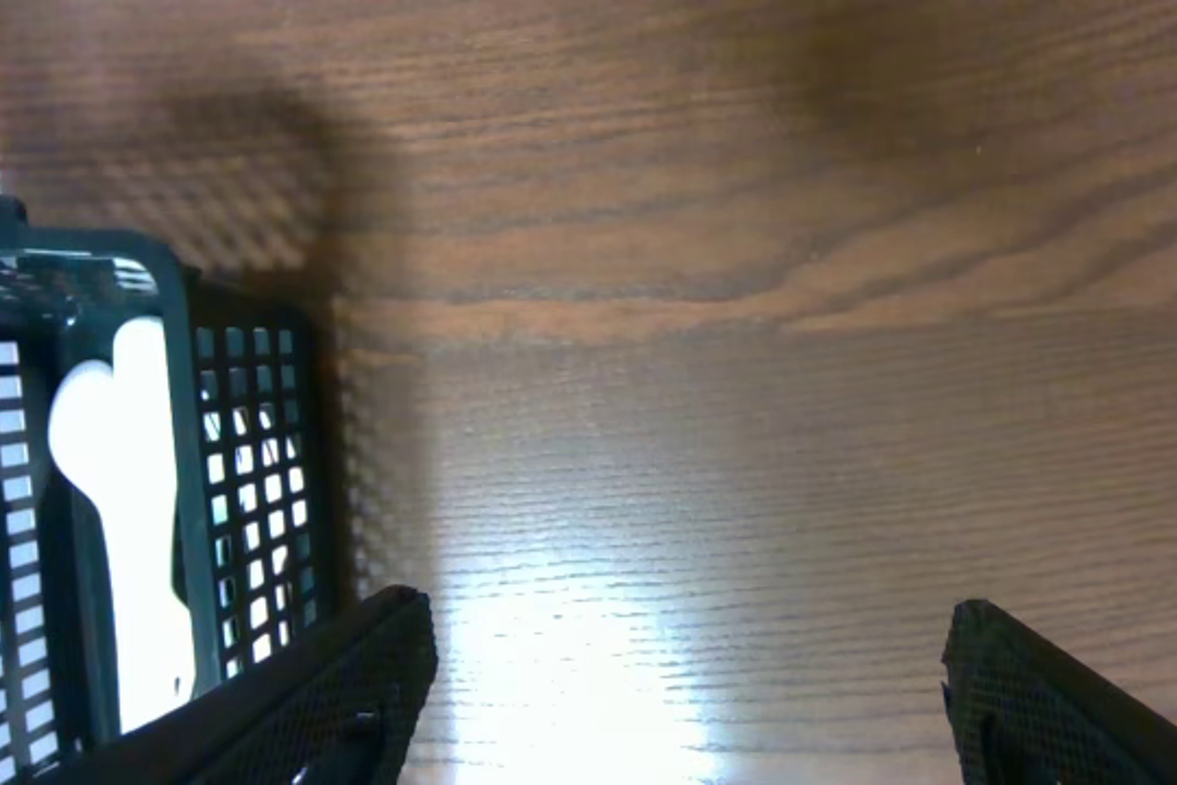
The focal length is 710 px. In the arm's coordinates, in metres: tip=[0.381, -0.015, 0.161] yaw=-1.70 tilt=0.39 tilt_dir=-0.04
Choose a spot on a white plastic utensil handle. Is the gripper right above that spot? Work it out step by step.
White plastic utensil handle: pixel (112, 404)
Where the gripper would land: (703, 466)
Error right in the image ~ -0.222 m
Error up in the image ~ 0.023 m
Image right, in the arm's axes = (cos(yaw), sin(yaw)) = (cos(-1.70), sin(-1.70)) = (-0.129, -0.992)
Image up, in the arm's axes = (-sin(yaw), cos(yaw)) = (0.992, -0.129)
Move = error right * image right + error up * image up = -0.222 * (-0.129, -0.992) + 0.023 * (0.992, -0.129) = (0.051, 0.217) m
Target = tip + move = (0.381, -0.015) + (0.051, 0.217) = (0.432, 0.202) m
Distance to move = sqrt(0.051**2 + 0.217**2) = 0.223 m
Lined up (within 0.02 m)? 0.223 >= 0.02, so no
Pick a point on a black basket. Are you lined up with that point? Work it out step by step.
Black basket: pixel (277, 541)
Where the gripper would land: (703, 466)
Error right in the image ~ -0.140 m
Error up in the image ~ -0.021 m
Image right, in the arm's axes = (cos(yaw), sin(yaw)) = (cos(-1.70), sin(-1.70)) = (-0.129, -0.992)
Image up, in the arm's axes = (-sin(yaw), cos(yaw)) = (0.992, -0.129)
Move = error right * image right + error up * image up = -0.140 * (-0.129, -0.992) + (-0.021) * (0.992, -0.129) = (-0.003, 0.142) m
Target = tip + move = (0.381, -0.015) + (-0.003, 0.142) = (0.378, 0.127) m
Distance to move = sqrt((-0.003)**2 + 0.142**2) = 0.142 m
Lined up (within 0.02 m)? 0.142 >= 0.02, so no
